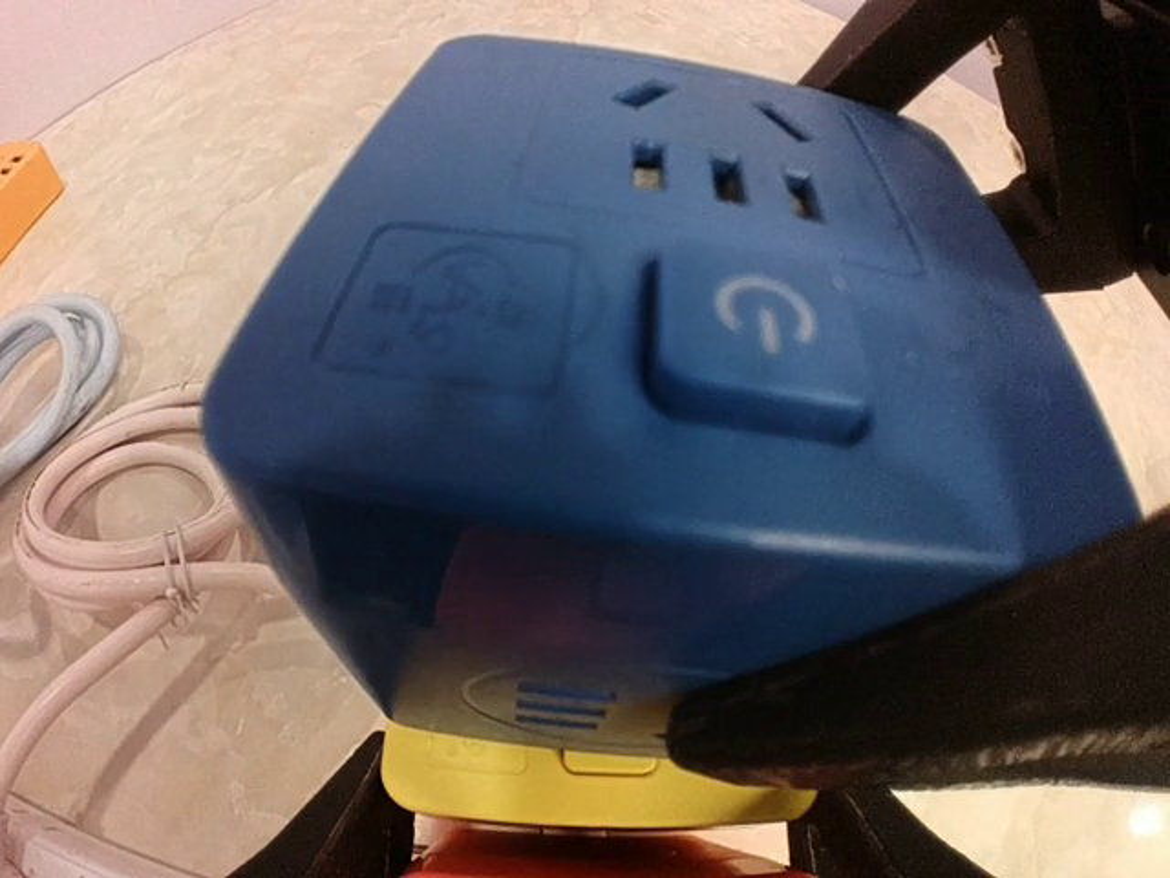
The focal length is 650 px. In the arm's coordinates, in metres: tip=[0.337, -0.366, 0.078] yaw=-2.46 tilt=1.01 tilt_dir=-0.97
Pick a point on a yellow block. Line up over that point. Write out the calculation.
Yellow block: at (441, 776)
Spot straight below the gripper: (594, 760)
Gap right in the picture: about -0.022 m
Gap up in the picture: about -0.004 m
Picture right, in the arm's axes = (cos(yaw), sin(yaw)) = (cos(-2.46), sin(-2.46)) = (-0.777, -0.630)
Picture up, in the arm's axes = (-sin(yaw), cos(yaw)) = (0.630, -0.777)
Move = gap right * picture right + gap up * picture up = -0.022 * (-0.777, -0.630) + (-0.004) * (0.630, -0.777) = (0.015, 0.017) m
New position = tip + move = (0.337, -0.366) + (0.015, 0.017) = (0.352, -0.349) m
Distance to move = sqrt(0.015^2 + 0.017^2) = 0.023 m
Lined up to begin with (within 0.02 m)? 0.023 >= 0.02, so no
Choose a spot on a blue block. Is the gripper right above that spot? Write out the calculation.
Blue block: at (651, 379)
Spot straight below the gripper: (594, 760)
Gap right in the picture: about -0.006 m, after correcting for the viewing angle (in raw pixels, the point is right of the landing spot)
Gap up in the picture: about 0.015 m
Picture right, in the arm's axes = (cos(yaw), sin(yaw)) = (cos(-2.46), sin(-2.46)) = (-0.777, -0.630)
Picture up, in the arm's axes = (-sin(yaw), cos(yaw)) = (0.630, -0.777)
Move = gap right * picture right + gap up * picture up = -0.006 * (-0.777, -0.630) + 0.015 * (0.630, -0.777) = (0.014, -0.008) m
New position = tip + move = (0.337, -0.366) + (0.014, -0.008) = (0.351, -0.374) m
Distance to move = sqrt(0.014^2 + (-0.008)^2) = 0.016 m
Lined up (within 0.02 m)? 0.016 < 0.02, so yes
